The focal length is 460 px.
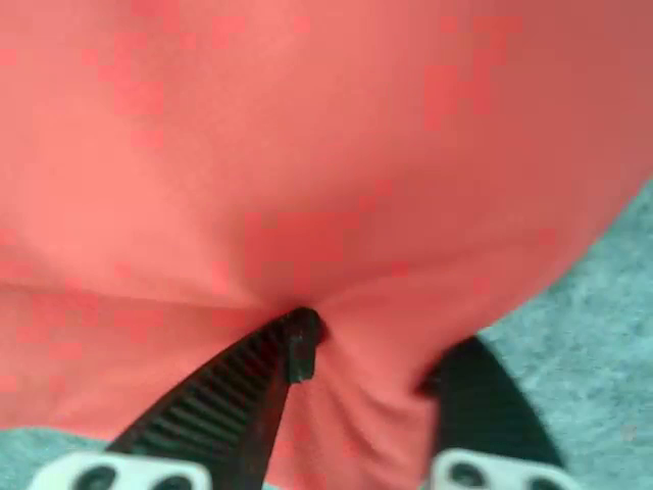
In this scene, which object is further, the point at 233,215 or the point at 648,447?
the point at 648,447

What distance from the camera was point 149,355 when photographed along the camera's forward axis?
0.459 ft

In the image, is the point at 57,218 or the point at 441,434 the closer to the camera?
the point at 441,434

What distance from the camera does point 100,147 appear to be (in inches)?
4.46

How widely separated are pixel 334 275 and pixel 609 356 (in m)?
0.086

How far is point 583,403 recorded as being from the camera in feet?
0.492

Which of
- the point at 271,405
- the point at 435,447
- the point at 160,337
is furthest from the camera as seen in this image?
the point at 160,337

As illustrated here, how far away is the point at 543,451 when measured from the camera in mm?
80

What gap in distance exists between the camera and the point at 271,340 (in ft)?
0.380

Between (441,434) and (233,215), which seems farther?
(233,215)

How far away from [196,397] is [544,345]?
0.326 feet

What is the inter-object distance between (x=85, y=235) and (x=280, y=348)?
0.201 ft

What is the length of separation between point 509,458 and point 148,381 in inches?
4.25

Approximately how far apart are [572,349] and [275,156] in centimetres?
10.2

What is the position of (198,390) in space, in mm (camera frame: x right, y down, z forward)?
(-25, 30, 95)

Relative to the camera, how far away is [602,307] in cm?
12.7

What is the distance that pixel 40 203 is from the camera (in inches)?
4.79

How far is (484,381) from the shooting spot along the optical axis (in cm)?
9.9

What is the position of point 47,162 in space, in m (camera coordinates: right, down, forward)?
(-0.069, -0.020, 0.116)

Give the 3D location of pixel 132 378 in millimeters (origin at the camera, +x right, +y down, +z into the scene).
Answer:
(-59, 42, 144)

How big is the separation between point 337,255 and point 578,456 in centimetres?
12.5

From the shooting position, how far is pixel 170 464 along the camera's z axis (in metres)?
0.073

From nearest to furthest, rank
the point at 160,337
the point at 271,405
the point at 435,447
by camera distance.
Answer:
the point at 435,447, the point at 271,405, the point at 160,337
